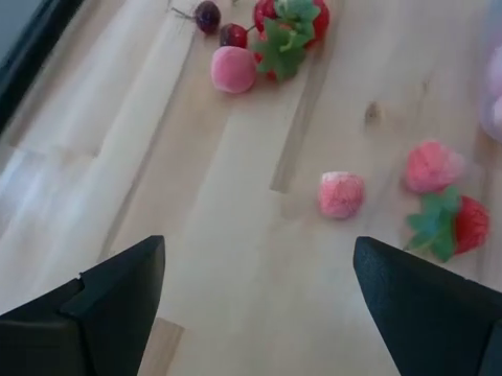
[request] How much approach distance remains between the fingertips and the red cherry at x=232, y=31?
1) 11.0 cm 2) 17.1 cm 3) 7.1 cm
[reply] 2
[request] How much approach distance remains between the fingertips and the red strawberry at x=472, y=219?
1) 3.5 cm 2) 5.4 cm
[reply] 2
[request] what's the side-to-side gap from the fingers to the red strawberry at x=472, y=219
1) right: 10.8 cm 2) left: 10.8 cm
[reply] 1
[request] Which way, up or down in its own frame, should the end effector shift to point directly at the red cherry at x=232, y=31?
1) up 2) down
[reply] 1
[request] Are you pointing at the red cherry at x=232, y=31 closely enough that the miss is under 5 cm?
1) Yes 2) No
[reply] 2
